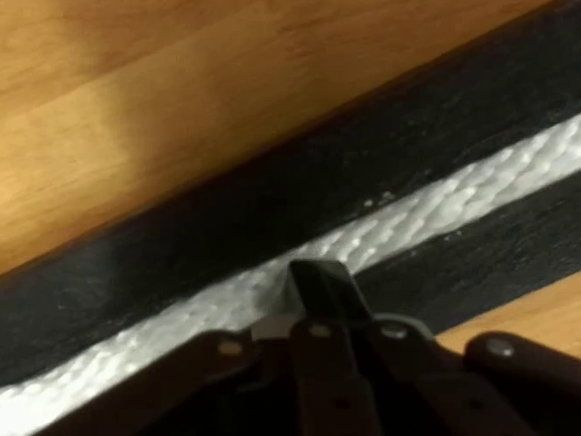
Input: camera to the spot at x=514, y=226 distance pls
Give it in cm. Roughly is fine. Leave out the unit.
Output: 18
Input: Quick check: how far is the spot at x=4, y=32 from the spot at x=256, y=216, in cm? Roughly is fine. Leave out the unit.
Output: 11
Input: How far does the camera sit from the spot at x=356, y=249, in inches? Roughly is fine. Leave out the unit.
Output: 7
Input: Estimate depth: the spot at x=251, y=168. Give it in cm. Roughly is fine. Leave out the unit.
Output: 17
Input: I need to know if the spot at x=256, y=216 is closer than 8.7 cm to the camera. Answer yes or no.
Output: no
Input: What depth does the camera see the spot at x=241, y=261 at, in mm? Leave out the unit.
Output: 170
